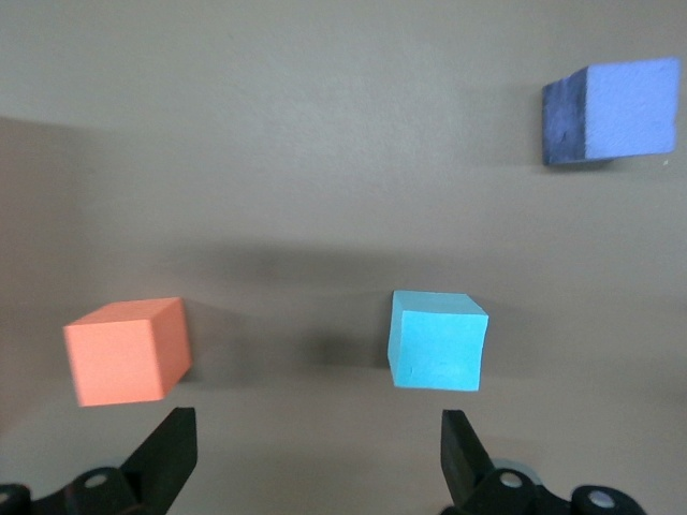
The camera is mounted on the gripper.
Judging from the image, how far is point (101, 179) from point (532, 115), in cm? 34.5 centimeters
In this picture, how far from the camera is point (26, 52), in cm? 31.2 centimeters
At what distance from the camera does point (130, 188) appear, in cm? 33.1 centimeters
What's the distance to point (589, 307) from the camera position, in cm? 35.2 centimeters
What's the depth to point (529, 124), in cm? 32.4 centimeters
How far off is point (223, 49) from whoever took this picture, in cm? 31.3 centimeters
